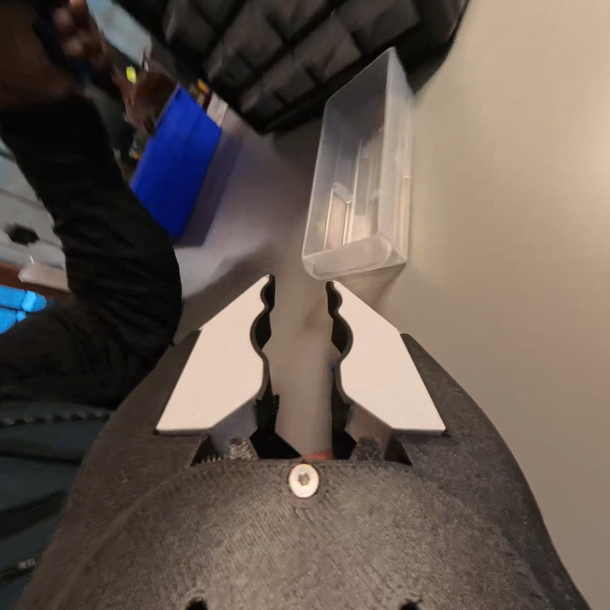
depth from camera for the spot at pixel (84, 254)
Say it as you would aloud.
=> thirty-two centimetres
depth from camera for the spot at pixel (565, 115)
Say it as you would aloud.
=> twelve centimetres
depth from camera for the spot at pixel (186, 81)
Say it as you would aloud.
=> one hundred seventy-six centimetres
